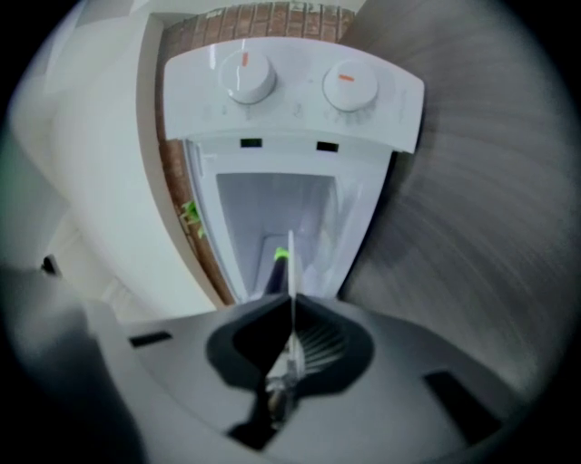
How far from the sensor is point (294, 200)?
17.59 inches

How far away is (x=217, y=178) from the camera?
0.143 m

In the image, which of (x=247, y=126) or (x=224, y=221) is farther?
(x=224, y=221)

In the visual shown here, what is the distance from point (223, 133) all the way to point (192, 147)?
0.149ft

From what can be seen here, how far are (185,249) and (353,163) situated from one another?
820 millimetres

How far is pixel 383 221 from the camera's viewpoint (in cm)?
17.3

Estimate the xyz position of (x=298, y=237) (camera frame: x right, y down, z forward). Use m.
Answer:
(0.020, 0.029, 0.510)

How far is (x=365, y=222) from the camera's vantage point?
18.5 cm

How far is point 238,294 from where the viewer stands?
0.283 m

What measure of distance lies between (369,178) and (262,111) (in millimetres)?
135

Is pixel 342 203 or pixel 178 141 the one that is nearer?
pixel 342 203

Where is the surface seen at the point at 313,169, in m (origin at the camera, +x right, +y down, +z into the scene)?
(0.023, -0.066, 0.142)

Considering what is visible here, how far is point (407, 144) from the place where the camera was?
3.77 inches

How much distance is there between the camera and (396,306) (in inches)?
5.31

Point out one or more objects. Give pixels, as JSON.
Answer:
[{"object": "eggplant", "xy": [277, 269]}, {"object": "open microwave", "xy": [291, 91]}]

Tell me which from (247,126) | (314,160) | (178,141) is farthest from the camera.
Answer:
(178,141)

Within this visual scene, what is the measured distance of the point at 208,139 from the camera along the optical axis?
114 millimetres

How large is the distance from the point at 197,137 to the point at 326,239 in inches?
10.58
